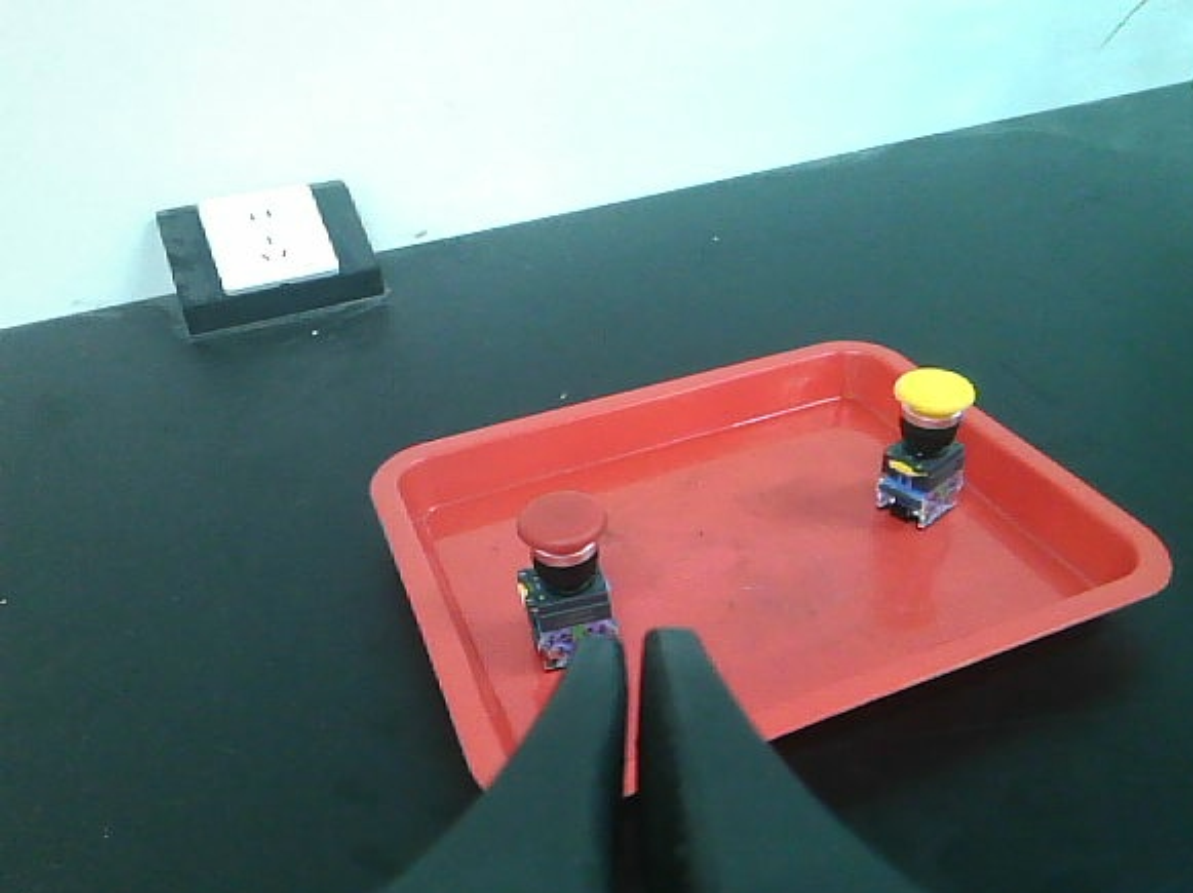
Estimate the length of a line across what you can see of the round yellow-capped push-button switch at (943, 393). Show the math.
True size ~ 3.9 cm
Edges: (894, 393), (974, 393)
Size in the image = 974 - 894 = 80 px
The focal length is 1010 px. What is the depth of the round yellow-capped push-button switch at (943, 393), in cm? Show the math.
Distance = focal length * true size / size in the image = 1010 * 3.9 / 80 = 49.2 cm
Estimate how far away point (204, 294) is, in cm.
75.6
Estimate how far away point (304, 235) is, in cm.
79.6
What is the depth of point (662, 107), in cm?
94.2
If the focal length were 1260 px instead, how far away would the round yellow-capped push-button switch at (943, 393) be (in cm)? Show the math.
Distance = focal length * true size / size in the image = 1260 * 3.9 / 80 = 61.4 cm
